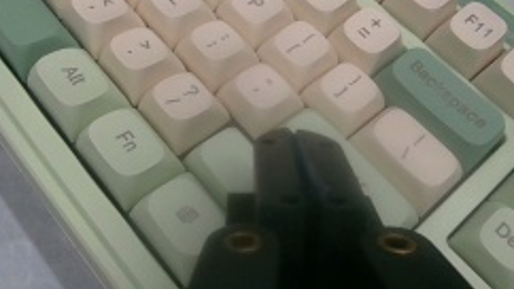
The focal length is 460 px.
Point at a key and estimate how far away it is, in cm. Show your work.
Pixel: (230, 30)
Edges: (194, 71), (238, 34)
Span in the image = √((238 - 194)² + (71 - 34)²) = 57 px
Actual span ≈ 1.6 cm
Depth = focal length · actual span / span in the image = 460 · 1.6 / 57 = 12.9 cm
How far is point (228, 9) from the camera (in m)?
0.135
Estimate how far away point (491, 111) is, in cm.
12.4
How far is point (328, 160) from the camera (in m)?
0.089
